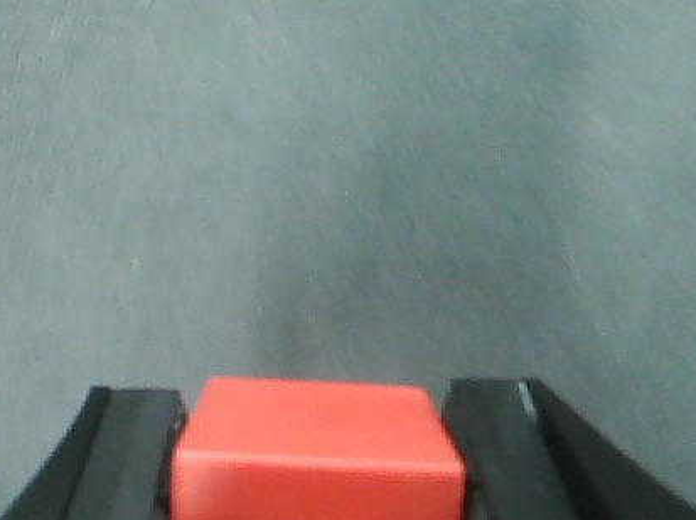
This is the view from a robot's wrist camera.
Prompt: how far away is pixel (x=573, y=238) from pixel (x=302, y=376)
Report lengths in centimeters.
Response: 9.6 centimeters or so.

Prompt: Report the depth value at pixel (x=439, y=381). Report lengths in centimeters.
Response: Looks like 25.3 centimeters.

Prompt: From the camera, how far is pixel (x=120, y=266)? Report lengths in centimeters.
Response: 25.1 centimeters, roughly.

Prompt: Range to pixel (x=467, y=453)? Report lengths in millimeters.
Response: Around 100 millimeters.

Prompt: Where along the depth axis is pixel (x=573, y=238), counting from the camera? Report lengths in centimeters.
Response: It's 26.6 centimeters away.

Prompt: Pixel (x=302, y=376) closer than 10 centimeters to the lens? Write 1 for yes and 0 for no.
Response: 0

